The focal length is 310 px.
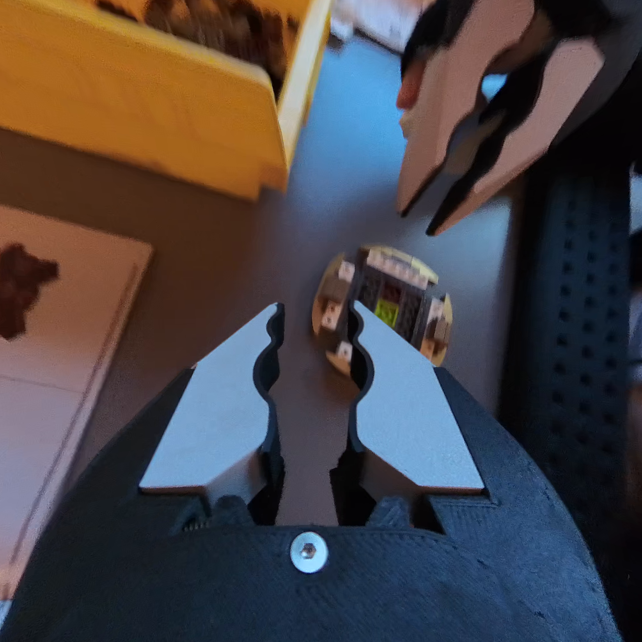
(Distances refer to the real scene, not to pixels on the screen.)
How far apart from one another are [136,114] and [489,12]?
0.543 feet

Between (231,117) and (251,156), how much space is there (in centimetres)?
2.7

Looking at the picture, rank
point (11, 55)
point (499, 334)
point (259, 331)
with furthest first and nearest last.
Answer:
point (499, 334), point (11, 55), point (259, 331)

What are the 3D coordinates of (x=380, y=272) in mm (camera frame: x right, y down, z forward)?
(42, -34, 227)

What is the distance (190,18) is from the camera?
0.233 metres

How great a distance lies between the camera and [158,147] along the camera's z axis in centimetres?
18.6

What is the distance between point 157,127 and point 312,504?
22.8cm

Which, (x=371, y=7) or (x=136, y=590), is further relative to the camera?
(x=371, y=7)

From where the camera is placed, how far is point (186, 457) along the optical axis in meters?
0.068

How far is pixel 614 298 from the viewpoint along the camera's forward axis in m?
0.259

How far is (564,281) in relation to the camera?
0.251 metres

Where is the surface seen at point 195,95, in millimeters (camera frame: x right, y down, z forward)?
(-57, -100, 145)

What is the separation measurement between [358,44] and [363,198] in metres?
0.161

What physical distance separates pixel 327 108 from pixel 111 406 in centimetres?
27.4

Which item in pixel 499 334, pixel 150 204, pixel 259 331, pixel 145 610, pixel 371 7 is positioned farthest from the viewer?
pixel 371 7

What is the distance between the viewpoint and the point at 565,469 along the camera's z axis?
0.206m

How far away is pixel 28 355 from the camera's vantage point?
0.170 m

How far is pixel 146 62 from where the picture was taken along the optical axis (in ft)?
0.436

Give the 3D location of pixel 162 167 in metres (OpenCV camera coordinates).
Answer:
(-0.103, -0.098, 0.206)

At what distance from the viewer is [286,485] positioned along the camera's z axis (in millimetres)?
184

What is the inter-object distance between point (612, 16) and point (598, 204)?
19.0 cm

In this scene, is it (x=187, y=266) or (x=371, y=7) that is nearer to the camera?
(x=187, y=266)

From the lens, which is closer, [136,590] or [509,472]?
[136,590]
